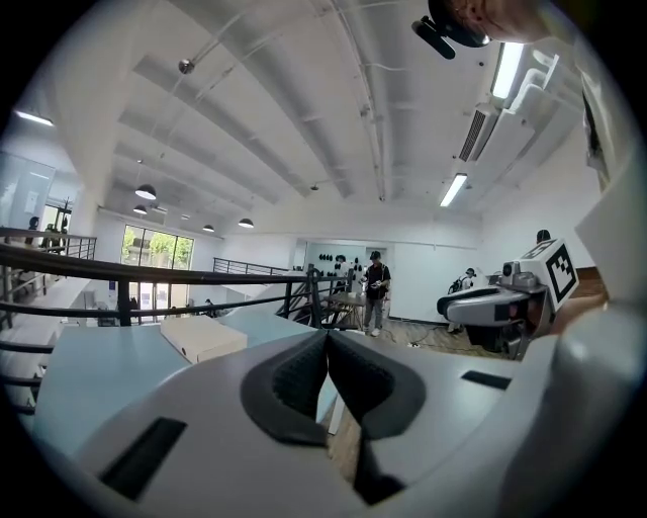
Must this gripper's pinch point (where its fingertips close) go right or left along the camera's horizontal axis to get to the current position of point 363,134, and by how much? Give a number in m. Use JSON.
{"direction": "right", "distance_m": 0.708}

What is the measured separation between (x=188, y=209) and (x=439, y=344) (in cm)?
897.0

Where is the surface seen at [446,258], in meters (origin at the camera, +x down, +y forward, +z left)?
(0.028, 3.562, -3.367)

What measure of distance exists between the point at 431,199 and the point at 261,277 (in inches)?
190.33

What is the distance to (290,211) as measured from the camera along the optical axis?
551.0 centimetres

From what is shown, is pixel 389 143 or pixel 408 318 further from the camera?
pixel 408 318

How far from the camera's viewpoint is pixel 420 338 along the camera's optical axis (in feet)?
8.373

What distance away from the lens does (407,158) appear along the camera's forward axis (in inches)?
101.89

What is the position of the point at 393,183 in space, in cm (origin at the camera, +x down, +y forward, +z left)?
(-194.3, 358.0, -182.2)

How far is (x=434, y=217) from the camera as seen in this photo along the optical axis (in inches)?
150.00

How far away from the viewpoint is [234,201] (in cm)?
522.9

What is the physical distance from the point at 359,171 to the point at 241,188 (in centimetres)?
403.5

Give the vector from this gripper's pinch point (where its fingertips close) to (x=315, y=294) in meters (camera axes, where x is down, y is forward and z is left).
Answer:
(0.333, 1.435, 0.095)

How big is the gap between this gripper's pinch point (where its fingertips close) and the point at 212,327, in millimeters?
712

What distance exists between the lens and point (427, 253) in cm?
379.5

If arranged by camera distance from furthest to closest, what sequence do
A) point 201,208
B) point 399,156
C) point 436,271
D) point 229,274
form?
point 201,208 → point 436,271 → point 399,156 → point 229,274

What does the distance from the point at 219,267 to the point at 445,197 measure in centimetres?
769.2

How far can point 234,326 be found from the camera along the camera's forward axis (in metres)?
0.753

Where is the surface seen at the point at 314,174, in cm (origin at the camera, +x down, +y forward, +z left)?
(-236.2, 402.1, 26.7)

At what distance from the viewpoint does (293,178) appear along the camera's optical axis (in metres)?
4.343

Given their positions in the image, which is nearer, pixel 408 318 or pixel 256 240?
pixel 408 318

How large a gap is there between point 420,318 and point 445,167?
373.4 centimetres

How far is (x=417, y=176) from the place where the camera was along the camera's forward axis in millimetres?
3038

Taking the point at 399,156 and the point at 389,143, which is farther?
the point at 399,156

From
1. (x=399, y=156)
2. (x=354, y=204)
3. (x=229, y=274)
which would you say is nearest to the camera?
(x=229, y=274)

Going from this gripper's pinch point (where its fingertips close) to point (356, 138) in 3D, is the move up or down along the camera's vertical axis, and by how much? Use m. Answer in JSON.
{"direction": "up", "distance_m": 2.334}

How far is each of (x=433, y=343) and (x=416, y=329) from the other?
84.1 centimetres
